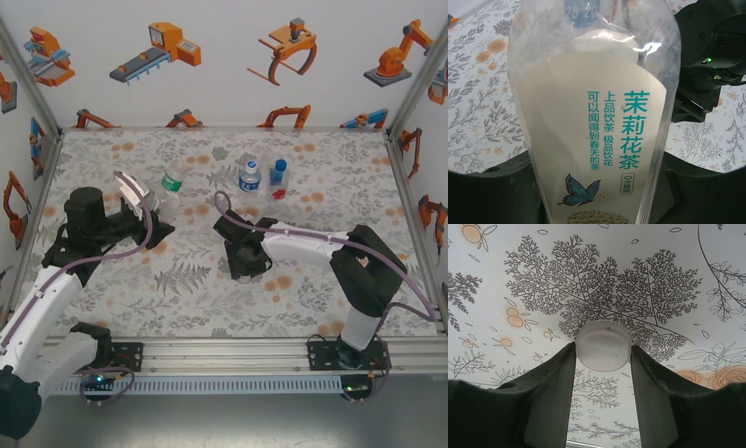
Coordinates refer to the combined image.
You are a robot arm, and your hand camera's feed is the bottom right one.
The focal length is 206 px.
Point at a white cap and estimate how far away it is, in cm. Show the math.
Location: (604, 341)
Edges: (576, 345), (631, 345)
Size in pixels = 631 - 576 = 55 px
Physical size ≈ 3.8 cm
Depth = focal length · physical size / size in pixels = 206 · 3.8 / 55 = 14.2 cm
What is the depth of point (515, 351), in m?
0.165
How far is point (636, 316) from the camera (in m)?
0.138
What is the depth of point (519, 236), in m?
0.114
